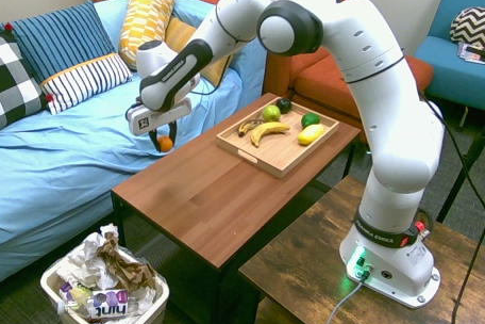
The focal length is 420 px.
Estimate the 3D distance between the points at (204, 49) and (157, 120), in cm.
36.9
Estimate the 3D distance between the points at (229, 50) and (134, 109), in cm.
37.1
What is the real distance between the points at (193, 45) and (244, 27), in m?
0.12
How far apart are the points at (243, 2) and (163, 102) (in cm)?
31.1
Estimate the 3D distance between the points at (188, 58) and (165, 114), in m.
0.32
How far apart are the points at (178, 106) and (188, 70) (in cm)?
30.0
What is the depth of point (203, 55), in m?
0.92
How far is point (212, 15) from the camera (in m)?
0.92
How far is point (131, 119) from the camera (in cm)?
119.0
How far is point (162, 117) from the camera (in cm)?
123.6
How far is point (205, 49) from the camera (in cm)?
91.7
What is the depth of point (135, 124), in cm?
119.6
